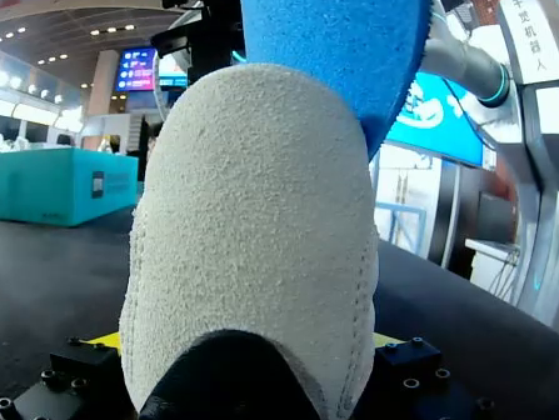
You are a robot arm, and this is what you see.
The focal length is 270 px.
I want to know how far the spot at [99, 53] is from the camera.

4.73m

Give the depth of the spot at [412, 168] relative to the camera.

3.38m

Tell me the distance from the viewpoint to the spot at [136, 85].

5.52m

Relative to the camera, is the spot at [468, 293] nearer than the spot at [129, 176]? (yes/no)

Yes

